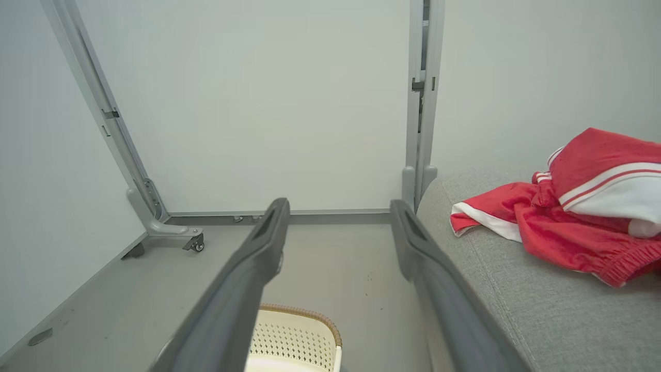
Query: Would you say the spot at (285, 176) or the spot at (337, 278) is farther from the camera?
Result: the spot at (285, 176)
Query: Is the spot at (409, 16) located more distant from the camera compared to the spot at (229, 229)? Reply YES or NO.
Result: NO
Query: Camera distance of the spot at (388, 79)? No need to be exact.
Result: 28in
